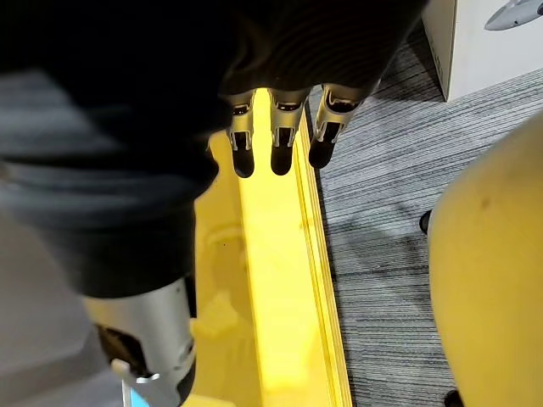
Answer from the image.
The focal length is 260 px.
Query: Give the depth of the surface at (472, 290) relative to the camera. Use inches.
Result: 5.0 inches
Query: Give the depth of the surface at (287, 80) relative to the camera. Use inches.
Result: 2.8 inches
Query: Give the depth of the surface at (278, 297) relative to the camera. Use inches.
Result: 18.5 inches
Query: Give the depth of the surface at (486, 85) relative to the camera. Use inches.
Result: 17.5 inches
